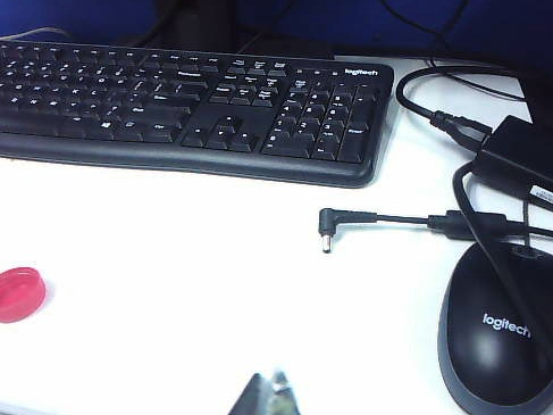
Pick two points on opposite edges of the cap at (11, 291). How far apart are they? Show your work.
Real size: about 3.1 cm
Opposite edges: (0, 273), (27, 317)
Apparent size = sqrt((27 - 0)^2 + (317 - 273)^2) = 52 px
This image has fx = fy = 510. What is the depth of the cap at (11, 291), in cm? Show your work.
Distance = focal length * real size / apparent size = 510 * 3.1 / 52 = 30.4 cm
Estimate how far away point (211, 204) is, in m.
0.369
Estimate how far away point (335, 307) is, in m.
0.291
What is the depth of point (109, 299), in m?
0.299
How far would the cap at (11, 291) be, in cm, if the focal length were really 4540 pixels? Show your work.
Distance = focal length * real size / apparent size = 4540 * 3.1 / 52 = 270.7 cm
